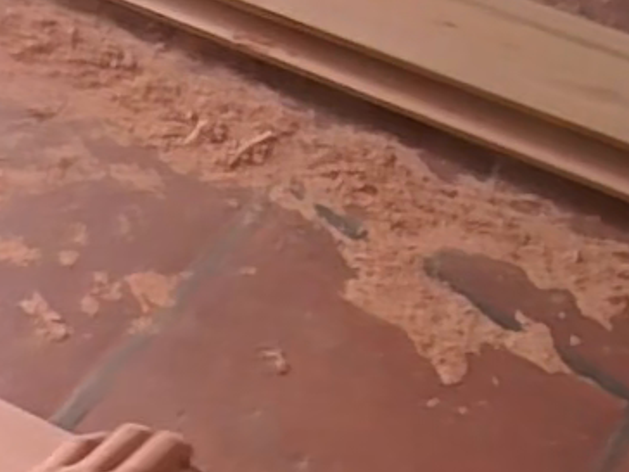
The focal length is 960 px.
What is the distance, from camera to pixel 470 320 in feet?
2.306

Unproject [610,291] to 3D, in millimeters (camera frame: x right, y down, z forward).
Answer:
(217, 39, 716)

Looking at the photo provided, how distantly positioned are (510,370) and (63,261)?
335 mm

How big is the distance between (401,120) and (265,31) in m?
0.139

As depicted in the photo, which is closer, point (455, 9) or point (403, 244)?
point (403, 244)

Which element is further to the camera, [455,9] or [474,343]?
[455,9]

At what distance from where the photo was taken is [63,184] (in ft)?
2.480

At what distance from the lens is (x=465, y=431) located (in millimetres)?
663

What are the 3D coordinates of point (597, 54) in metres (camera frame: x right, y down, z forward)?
(0.237, -0.153, 0.806)

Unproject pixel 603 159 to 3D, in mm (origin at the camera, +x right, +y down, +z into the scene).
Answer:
(233, -62, 779)

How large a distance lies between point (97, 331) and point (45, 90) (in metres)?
0.235

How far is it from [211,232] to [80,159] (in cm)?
12.7

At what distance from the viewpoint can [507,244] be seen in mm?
739

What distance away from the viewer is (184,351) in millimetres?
684

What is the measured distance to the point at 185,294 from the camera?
0.708 metres

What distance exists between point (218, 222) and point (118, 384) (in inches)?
5.84

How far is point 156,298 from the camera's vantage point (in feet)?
2.317

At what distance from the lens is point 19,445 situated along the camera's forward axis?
0.635m

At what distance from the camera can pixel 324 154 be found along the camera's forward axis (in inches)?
30.49

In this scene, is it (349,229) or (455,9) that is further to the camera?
(455,9)

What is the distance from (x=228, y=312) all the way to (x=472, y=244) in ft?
0.630
